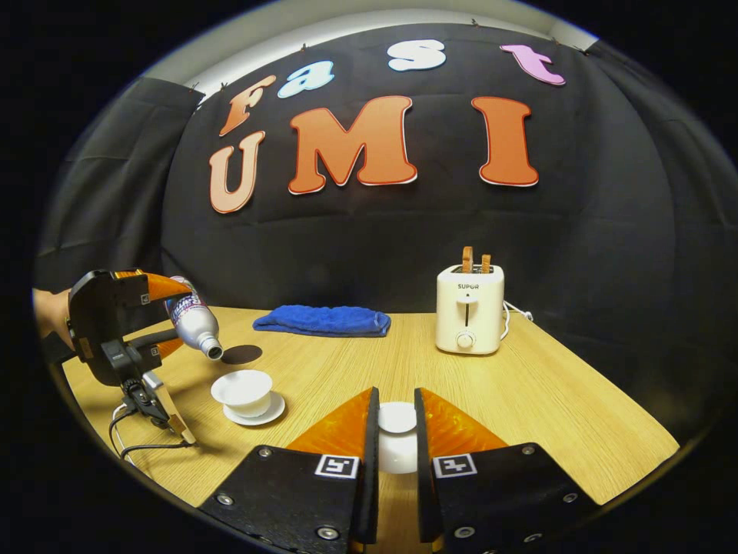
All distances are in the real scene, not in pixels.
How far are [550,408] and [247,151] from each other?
110.6cm

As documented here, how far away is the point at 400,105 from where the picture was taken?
0.504 meters

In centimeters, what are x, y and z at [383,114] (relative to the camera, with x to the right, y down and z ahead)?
(2.6, -49.8, 52.7)

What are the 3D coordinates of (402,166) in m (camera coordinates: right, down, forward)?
(0.077, -0.313, 0.554)

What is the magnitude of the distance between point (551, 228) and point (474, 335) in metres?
0.367

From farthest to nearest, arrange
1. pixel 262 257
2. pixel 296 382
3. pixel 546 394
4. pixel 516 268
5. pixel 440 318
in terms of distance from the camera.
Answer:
1. pixel 262 257
2. pixel 516 268
3. pixel 440 318
4. pixel 296 382
5. pixel 546 394

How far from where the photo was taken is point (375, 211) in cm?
61.9

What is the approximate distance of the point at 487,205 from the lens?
51.2 centimetres

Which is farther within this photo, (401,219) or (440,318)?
(401,219)

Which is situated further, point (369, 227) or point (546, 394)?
point (369, 227)

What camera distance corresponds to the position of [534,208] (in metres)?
0.467

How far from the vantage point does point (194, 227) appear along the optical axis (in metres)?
0.844

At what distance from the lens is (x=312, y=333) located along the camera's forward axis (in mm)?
576

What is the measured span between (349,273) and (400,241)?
0.177 meters

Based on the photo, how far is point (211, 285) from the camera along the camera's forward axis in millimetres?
845

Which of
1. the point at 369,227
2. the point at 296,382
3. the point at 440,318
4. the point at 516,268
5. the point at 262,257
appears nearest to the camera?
the point at 296,382

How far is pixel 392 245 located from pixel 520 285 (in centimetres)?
35.3

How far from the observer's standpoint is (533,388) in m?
0.255

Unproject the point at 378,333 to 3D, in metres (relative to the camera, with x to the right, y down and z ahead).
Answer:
(0.021, 0.146, 0.550)

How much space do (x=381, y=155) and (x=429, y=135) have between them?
0.136 m

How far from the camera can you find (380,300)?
690 millimetres

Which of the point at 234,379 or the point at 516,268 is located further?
the point at 516,268

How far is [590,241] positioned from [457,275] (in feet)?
1.331
